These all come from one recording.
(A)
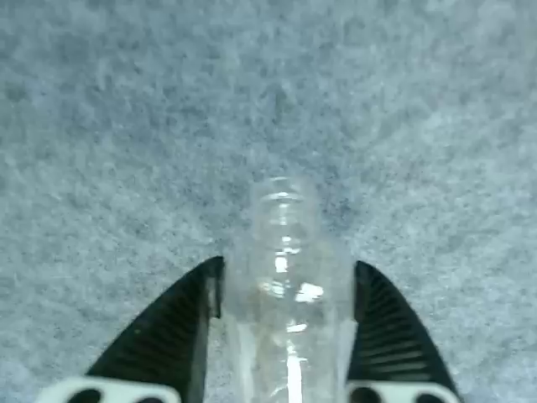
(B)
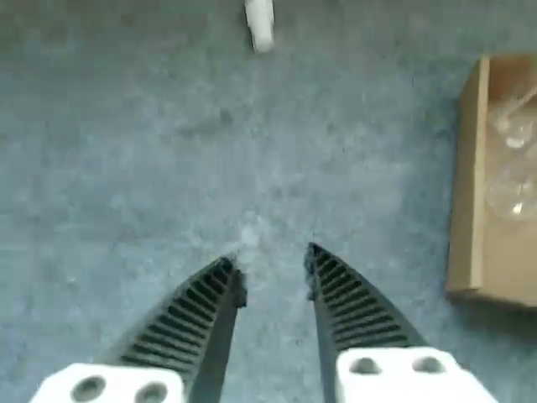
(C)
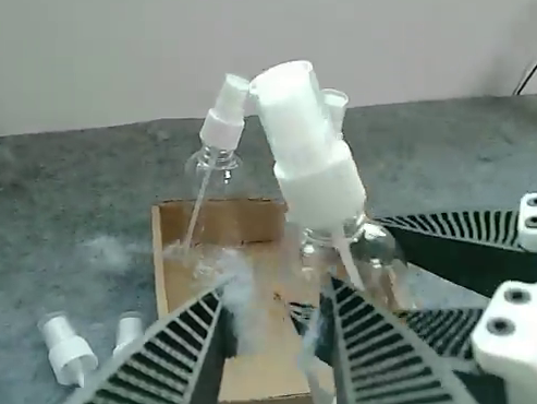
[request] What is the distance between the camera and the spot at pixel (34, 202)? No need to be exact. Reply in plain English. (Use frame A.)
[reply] The depth is 136 mm.
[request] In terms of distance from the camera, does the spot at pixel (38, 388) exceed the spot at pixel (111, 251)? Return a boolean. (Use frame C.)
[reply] False
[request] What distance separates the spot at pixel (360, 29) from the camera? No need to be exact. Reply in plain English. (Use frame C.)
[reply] Depth: 535 mm.
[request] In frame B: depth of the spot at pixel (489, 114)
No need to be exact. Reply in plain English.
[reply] Looks like 266 mm.
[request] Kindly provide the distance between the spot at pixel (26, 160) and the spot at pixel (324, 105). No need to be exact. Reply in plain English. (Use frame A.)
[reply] About 101 mm.
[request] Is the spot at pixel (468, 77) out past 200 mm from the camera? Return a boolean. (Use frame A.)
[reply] False
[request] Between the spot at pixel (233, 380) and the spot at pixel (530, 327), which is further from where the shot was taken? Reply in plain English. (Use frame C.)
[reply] The spot at pixel (233, 380) is more distant.
